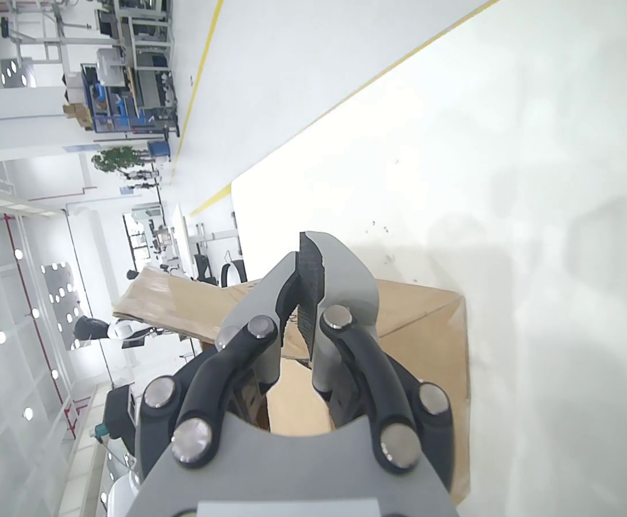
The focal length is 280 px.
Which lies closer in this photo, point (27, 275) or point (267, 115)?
point (267, 115)

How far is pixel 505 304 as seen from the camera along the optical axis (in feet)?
0.730

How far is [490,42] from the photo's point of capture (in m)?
0.182

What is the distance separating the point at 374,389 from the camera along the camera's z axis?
68mm

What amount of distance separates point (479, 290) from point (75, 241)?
7.831 meters

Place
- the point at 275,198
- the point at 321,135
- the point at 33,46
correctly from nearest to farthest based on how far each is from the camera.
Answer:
the point at 321,135 → the point at 275,198 → the point at 33,46

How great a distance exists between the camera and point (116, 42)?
167.46 inches

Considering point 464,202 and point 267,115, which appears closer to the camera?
point 464,202

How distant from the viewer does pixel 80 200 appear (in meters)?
5.782

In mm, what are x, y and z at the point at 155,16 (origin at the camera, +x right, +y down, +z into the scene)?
(-2372, -3632, 3777)

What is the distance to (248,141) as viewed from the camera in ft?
7.498

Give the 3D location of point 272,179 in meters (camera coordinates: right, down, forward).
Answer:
(-0.091, -0.160, 0.565)

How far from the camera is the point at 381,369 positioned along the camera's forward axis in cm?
7.3

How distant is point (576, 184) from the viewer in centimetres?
16.6

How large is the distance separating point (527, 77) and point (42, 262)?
8231mm

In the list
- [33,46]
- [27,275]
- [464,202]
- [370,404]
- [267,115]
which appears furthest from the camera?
[27,275]

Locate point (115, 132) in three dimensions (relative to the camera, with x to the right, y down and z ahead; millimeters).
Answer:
(-3807, -2397, 4922)

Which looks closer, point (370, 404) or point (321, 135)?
point (370, 404)

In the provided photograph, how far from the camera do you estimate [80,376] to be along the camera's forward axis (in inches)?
230.43

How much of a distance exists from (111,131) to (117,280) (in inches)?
132.30

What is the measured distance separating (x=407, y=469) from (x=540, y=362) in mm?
222

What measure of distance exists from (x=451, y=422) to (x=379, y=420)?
0.76 inches

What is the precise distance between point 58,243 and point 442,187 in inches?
316.26
